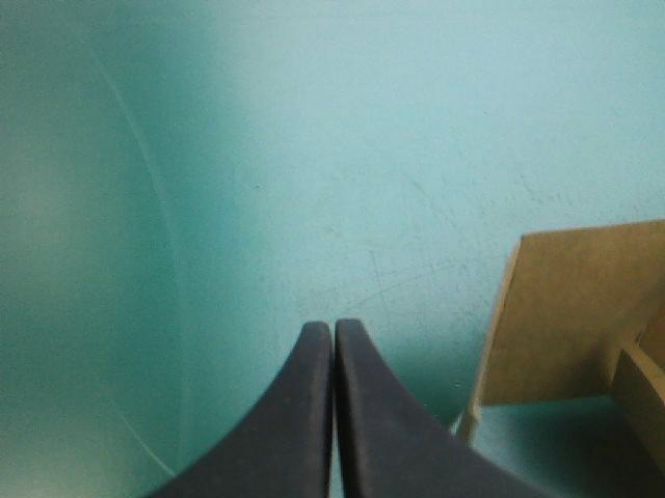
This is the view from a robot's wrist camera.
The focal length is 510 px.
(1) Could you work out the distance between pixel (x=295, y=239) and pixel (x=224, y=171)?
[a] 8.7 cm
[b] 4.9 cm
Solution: [a] 8.7 cm
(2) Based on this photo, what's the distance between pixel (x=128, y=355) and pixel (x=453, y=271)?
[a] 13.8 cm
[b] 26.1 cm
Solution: [b] 26.1 cm
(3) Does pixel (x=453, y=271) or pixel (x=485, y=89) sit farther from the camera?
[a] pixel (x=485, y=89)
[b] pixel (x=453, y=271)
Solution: [a] pixel (x=485, y=89)
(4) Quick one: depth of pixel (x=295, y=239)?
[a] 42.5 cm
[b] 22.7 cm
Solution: [a] 42.5 cm
